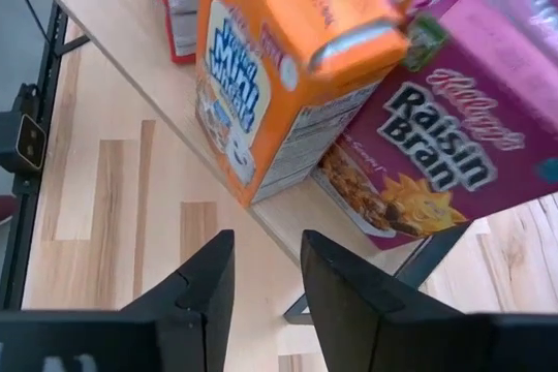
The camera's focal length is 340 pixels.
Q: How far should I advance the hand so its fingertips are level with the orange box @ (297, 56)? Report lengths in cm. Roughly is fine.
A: The orange box @ (297, 56) is 1 centimetre ahead.
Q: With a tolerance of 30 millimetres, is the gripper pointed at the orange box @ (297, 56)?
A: Nope.
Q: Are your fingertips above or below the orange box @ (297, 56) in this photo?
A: The fingertips appear below the orange box @ (297, 56) in the photo.
